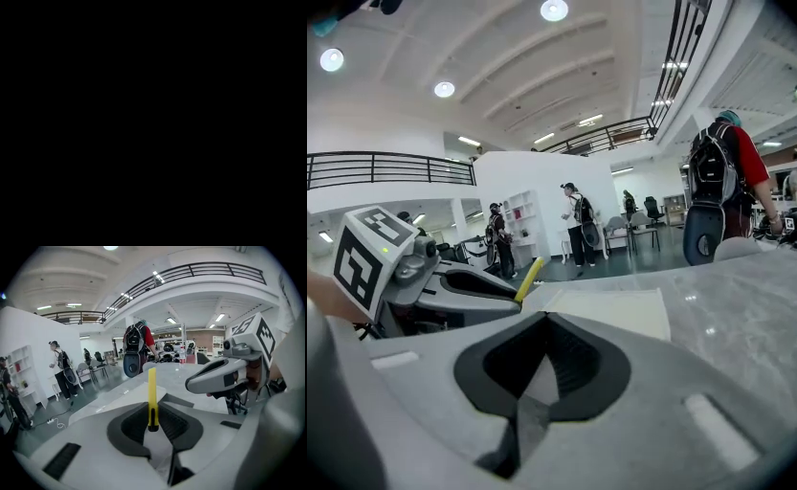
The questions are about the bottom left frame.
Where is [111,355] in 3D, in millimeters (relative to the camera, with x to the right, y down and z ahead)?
(-3198, -940, 5185)

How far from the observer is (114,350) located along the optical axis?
16.726 ft

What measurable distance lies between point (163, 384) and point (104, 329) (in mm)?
5179

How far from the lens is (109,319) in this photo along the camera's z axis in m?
3.06

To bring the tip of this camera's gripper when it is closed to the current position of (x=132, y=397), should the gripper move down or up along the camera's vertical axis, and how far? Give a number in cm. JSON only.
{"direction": "down", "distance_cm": 7.2}

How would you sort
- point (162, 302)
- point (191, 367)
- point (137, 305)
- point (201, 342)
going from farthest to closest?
point (201, 342), point (137, 305), point (162, 302), point (191, 367)

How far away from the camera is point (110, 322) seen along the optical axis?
3.24 meters

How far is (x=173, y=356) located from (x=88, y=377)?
3419mm

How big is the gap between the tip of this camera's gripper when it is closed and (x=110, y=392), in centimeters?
47.2

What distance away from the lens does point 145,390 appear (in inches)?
12.88

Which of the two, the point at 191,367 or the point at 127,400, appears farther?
the point at 191,367

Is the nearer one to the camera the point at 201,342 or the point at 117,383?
the point at 117,383

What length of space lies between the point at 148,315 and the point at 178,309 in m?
1.57

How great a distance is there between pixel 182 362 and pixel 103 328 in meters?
5.09

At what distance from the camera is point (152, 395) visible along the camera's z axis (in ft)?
0.36

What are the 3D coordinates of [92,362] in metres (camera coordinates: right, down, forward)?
(-2.454, -0.216, 2.458)

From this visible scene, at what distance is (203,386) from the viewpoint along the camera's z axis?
0.311 ft

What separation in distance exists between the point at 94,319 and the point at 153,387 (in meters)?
5.65

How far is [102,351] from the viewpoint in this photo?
4645mm

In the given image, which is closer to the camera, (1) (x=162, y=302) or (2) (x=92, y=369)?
(1) (x=162, y=302)

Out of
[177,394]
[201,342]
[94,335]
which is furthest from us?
[201,342]

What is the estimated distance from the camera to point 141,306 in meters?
2.04

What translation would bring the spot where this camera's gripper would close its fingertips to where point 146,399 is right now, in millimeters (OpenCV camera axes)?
(-29, 71, 161)

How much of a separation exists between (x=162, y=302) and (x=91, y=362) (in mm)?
3406

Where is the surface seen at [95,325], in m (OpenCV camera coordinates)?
(-3.374, -2.553, 3.230)

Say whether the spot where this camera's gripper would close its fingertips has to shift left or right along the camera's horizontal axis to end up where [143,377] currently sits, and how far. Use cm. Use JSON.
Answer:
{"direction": "left", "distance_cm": 8.7}

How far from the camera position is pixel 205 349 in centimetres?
547.7
